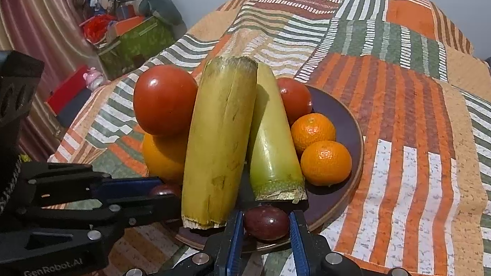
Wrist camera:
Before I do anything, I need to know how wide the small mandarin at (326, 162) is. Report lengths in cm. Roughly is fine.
Roughly 3 centimetres.
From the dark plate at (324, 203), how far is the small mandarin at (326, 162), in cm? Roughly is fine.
It comes to 3 centimetres.
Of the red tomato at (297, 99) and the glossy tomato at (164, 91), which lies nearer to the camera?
It looks like the glossy tomato is nearer.
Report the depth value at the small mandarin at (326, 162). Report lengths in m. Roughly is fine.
Roughly 0.13 metres from the viewpoint.
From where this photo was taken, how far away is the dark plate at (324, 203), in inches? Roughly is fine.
About 5 inches from the camera.
